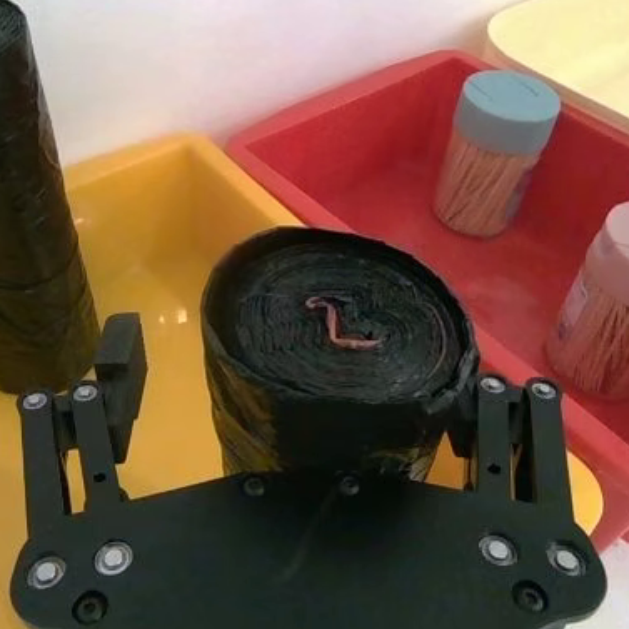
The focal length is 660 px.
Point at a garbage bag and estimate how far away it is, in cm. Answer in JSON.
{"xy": [341, 346], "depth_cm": 11.9}
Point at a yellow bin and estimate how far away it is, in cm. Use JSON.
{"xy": [159, 207], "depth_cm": 33.2}
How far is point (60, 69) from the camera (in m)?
0.266
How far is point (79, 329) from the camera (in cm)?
28.6
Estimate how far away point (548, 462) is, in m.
0.136
